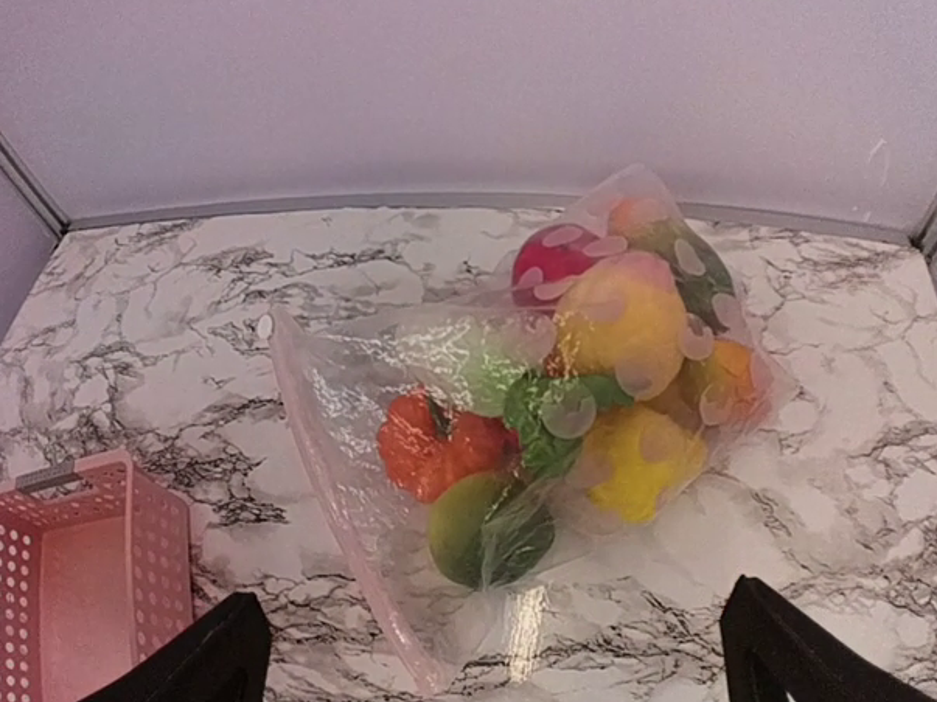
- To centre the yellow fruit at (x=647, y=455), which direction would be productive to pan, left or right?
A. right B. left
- A. right
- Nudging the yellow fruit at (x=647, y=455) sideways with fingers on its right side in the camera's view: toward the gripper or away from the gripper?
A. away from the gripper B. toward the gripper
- B. toward the gripper
